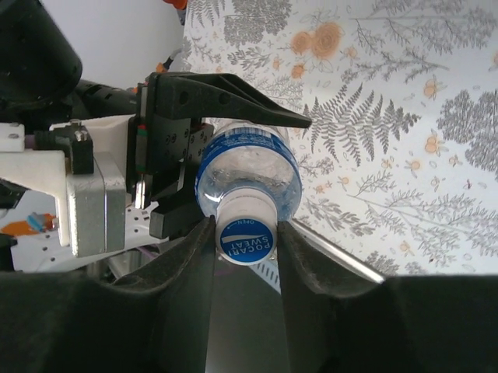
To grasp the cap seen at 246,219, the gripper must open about 1.1 in.
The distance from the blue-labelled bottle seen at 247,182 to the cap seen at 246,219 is 1.5 in.
